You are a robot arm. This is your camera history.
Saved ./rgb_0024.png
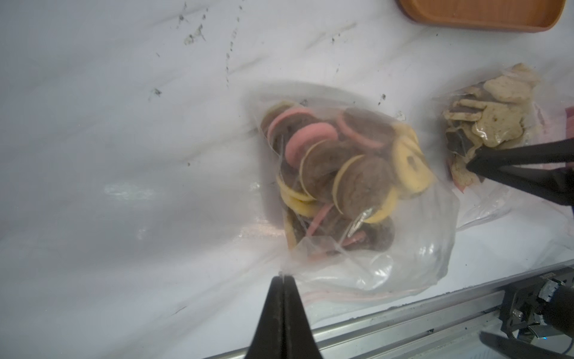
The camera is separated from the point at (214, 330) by 145 millimeters.
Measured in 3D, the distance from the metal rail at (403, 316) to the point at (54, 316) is 284 millimeters.
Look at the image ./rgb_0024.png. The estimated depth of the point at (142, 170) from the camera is 114 millimeters.
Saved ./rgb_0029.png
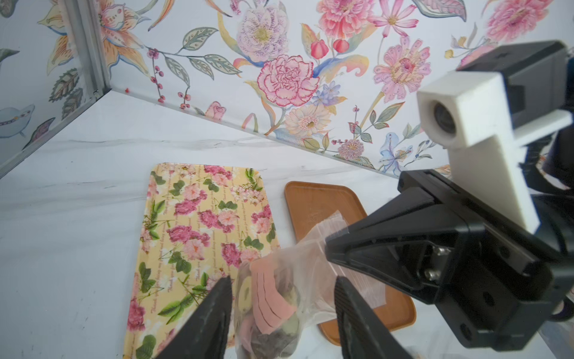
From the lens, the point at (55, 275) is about 240 millimeters away.
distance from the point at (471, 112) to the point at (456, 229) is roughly 60 millimeters
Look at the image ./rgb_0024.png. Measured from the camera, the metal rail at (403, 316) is 215 millimeters away.
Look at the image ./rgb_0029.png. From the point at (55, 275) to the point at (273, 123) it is 512 millimeters.
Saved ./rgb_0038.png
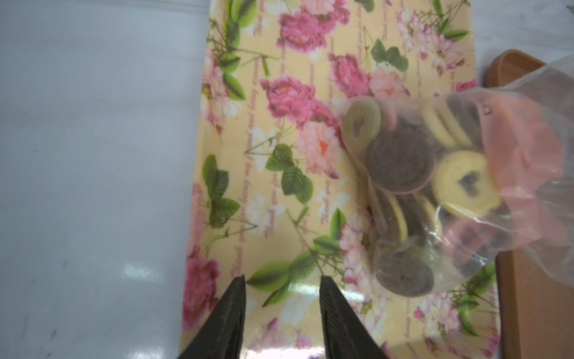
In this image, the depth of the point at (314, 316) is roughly 117 millimeters.
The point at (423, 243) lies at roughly 96 millimeters from the camera.
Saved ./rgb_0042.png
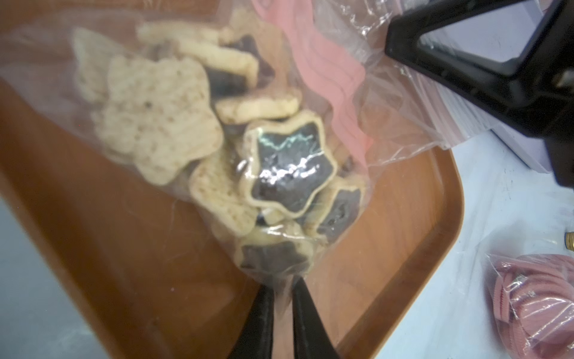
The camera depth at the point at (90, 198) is 72 millimeters.
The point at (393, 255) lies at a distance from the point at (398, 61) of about 115 millimeters.
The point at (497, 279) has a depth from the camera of 197 millimeters.
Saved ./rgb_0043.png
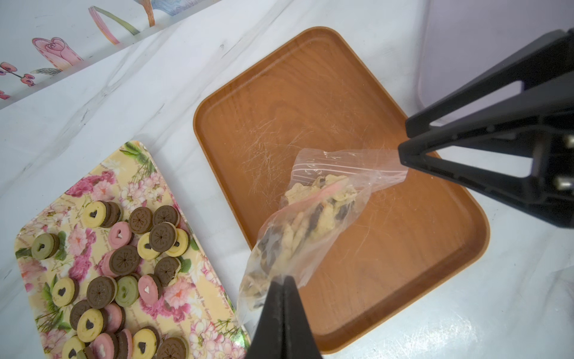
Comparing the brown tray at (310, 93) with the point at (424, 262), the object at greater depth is the brown tray at (310, 93).
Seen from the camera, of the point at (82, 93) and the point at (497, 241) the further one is the point at (82, 93).
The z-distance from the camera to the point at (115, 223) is 250 millimeters.
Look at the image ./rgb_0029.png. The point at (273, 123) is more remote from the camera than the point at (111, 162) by 250 millimeters.
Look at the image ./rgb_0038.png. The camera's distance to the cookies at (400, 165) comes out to 98 millimeters.
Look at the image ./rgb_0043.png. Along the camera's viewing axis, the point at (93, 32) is 327 millimeters out.
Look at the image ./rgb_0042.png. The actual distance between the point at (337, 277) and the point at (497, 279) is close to 197 millimeters.
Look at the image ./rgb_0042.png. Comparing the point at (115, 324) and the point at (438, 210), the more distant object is the point at (438, 210).
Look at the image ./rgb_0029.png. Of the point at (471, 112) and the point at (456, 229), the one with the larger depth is the point at (456, 229).
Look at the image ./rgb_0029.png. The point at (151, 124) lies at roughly 457 millimeters from the camera.
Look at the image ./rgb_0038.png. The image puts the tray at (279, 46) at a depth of 128 millimeters.
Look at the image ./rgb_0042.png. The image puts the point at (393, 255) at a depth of 141 millimeters.
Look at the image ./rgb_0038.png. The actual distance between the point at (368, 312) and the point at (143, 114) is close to 169 millimeters.
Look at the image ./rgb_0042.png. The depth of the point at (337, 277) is 119 millimeters.
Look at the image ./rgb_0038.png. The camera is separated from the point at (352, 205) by 132 millimeters.
